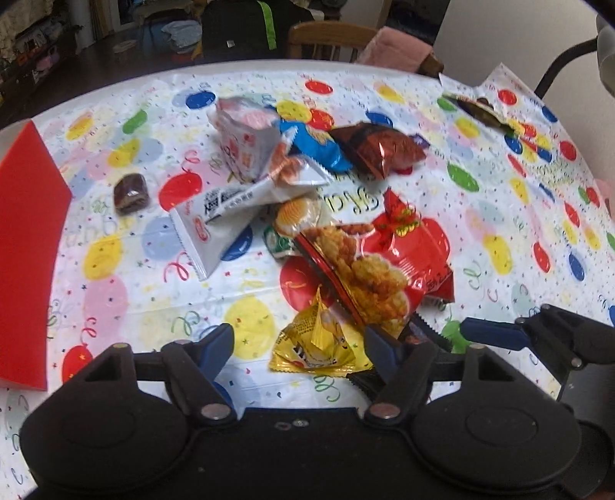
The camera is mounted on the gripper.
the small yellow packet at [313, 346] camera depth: 6 inches.
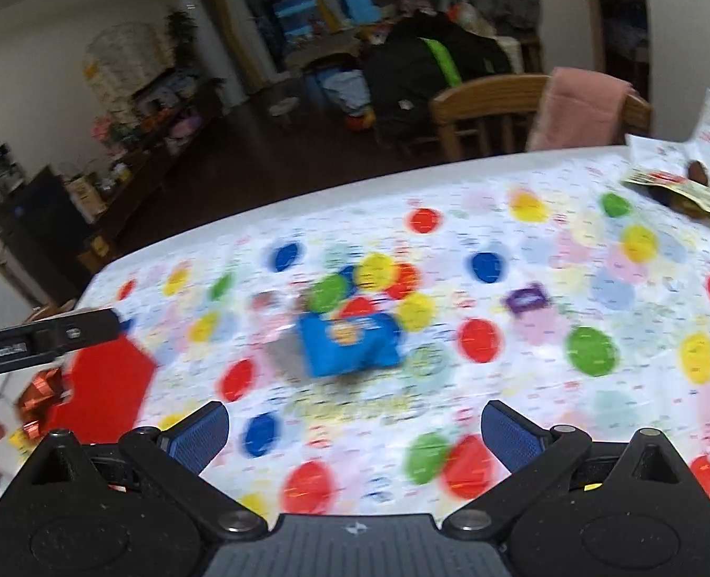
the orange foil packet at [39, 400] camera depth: 12 inches.
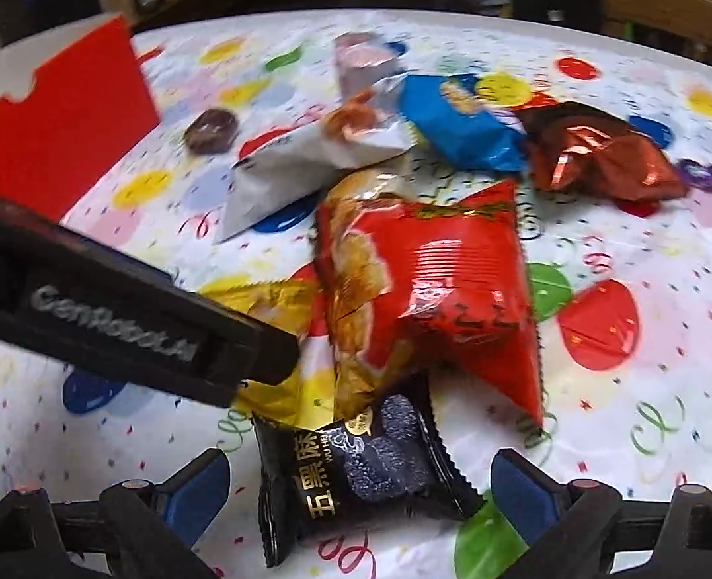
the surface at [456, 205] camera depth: 7 inches.
